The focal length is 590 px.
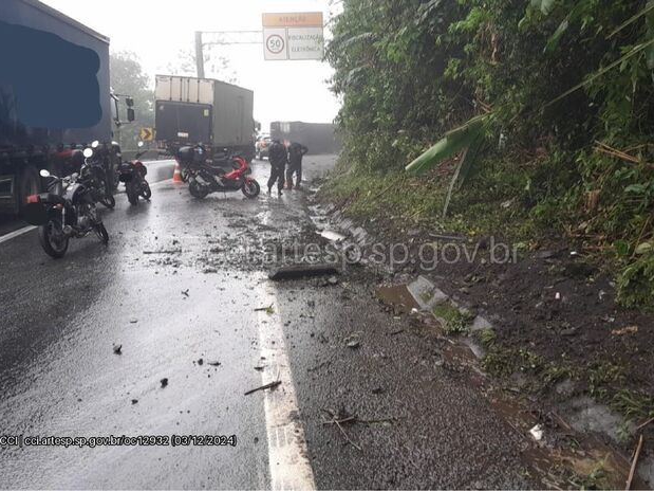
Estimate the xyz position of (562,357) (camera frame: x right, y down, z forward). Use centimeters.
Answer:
(165, 78, 402)

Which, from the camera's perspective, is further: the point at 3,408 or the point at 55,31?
the point at 55,31

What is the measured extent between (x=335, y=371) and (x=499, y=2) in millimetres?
4783

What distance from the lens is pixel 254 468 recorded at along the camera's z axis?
306 cm

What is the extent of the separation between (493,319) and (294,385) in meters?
1.90

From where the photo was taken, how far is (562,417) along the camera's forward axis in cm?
345

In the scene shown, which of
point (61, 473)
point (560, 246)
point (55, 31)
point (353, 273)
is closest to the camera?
point (61, 473)

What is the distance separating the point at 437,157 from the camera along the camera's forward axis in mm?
4200

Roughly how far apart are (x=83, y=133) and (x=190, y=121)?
1073 centimetres

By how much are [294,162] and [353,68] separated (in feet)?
11.8

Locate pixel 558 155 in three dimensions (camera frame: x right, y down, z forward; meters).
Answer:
(2.78, -1.08, 6.90)

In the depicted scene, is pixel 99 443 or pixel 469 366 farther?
pixel 469 366

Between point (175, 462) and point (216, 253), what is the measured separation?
5364mm

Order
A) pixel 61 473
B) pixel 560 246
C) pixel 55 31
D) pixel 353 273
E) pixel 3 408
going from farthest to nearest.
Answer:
pixel 55 31 → pixel 353 273 → pixel 560 246 → pixel 3 408 → pixel 61 473

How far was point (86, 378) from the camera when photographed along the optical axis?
426cm

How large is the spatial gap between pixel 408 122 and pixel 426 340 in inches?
318

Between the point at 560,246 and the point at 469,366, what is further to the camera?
the point at 560,246

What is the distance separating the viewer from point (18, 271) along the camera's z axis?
24.2 ft

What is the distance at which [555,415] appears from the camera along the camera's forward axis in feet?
11.4

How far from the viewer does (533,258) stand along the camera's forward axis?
226 inches

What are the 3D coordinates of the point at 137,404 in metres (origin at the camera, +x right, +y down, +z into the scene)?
(-1.19, 1.01, 3.82)

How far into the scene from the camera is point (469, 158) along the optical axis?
176 inches

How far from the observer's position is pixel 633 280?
447cm
